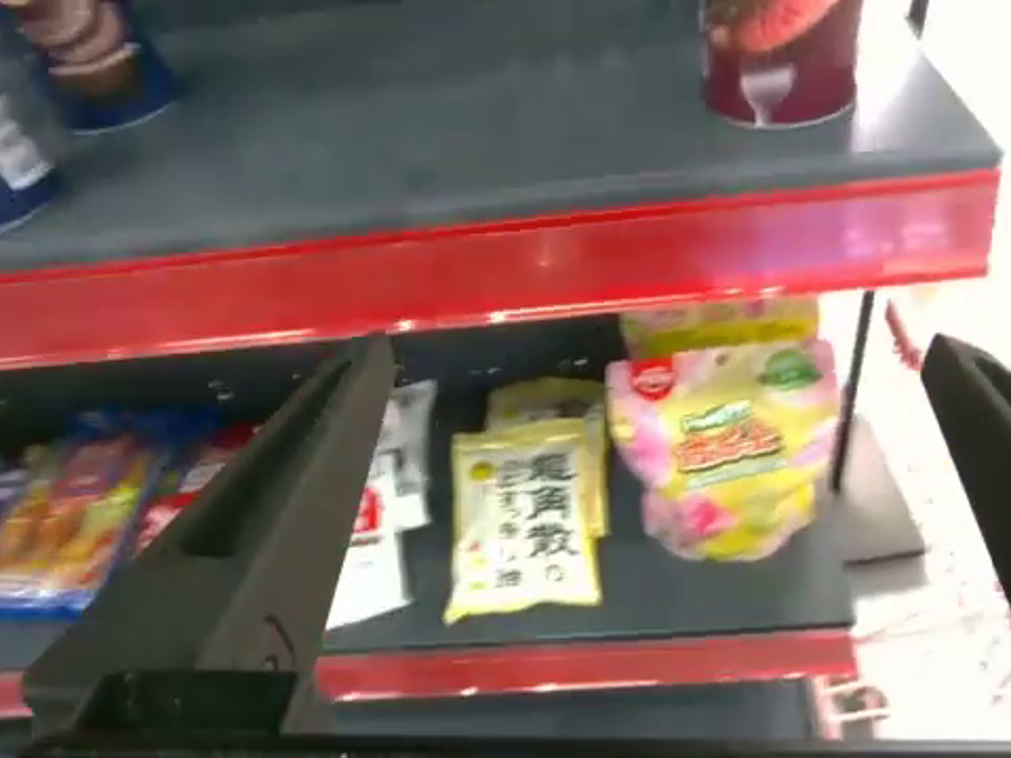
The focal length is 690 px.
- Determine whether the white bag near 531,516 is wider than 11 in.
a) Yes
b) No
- b
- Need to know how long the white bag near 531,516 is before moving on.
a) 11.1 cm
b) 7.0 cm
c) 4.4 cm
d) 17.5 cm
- d
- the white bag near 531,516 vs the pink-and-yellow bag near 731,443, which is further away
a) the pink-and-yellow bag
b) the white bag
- b
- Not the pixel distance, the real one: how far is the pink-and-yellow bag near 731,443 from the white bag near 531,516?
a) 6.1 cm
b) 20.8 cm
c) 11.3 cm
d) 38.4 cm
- b
